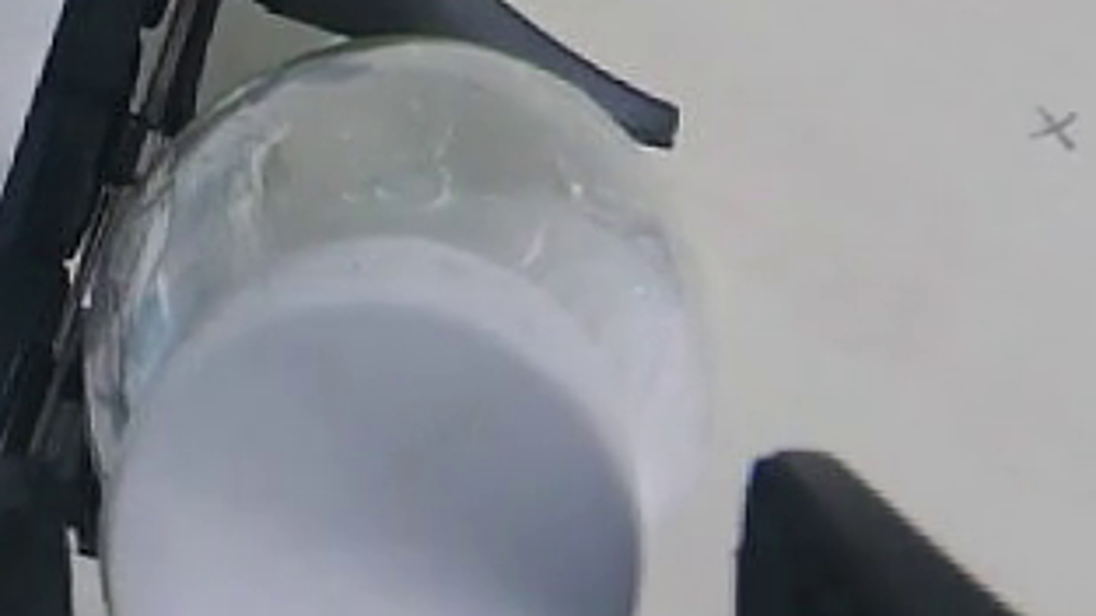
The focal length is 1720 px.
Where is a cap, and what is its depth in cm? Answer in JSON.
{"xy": [379, 540], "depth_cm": 12.3}
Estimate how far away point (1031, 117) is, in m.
0.34
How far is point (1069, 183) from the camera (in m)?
0.33
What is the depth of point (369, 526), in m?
0.12
